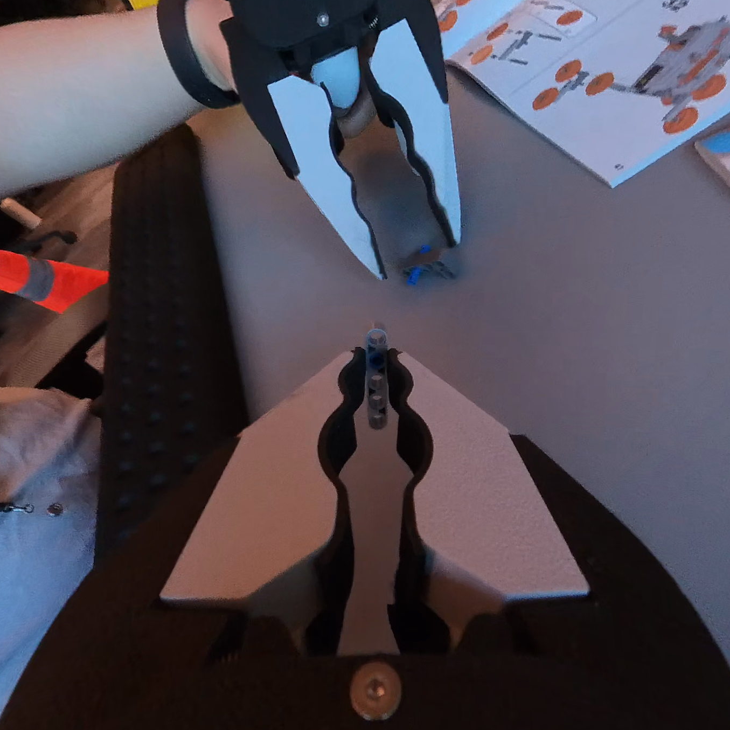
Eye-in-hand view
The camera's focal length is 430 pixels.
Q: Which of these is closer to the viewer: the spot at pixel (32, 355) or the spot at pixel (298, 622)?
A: the spot at pixel (298, 622)
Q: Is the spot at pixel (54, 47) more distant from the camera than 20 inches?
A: no
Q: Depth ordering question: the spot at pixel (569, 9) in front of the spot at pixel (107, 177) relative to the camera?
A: yes
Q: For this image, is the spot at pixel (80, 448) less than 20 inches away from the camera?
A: yes
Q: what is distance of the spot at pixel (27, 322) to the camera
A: 91.3 inches
